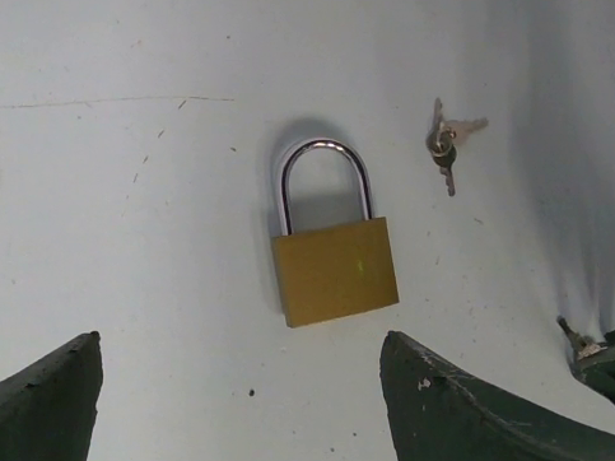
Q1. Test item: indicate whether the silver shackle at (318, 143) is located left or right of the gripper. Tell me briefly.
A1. The answer is right.

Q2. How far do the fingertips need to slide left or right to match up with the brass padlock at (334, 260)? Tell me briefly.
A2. I'd say 49 millimeters to the right.

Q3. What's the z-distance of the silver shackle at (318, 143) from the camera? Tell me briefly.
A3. I'd say 306 millimeters.

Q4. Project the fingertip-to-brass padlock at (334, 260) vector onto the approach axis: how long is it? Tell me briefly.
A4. 116 millimeters or so.

